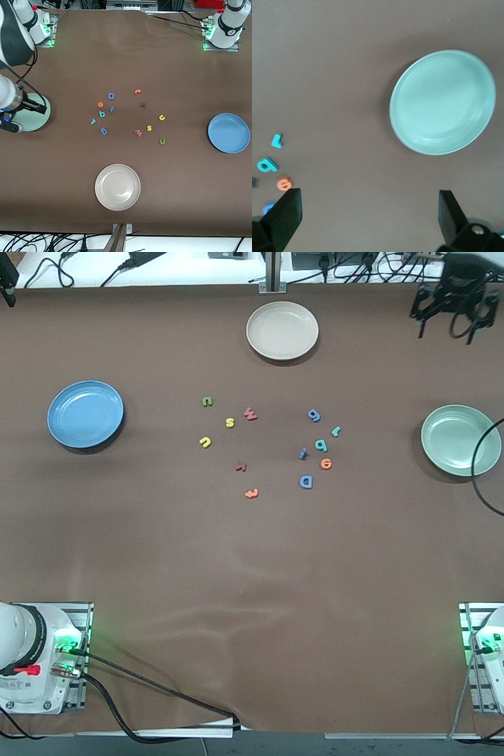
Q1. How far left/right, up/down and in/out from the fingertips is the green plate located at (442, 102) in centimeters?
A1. right: 11.7 centimeters / up: 3.9 centimeters / forward: 29.0 centimeters

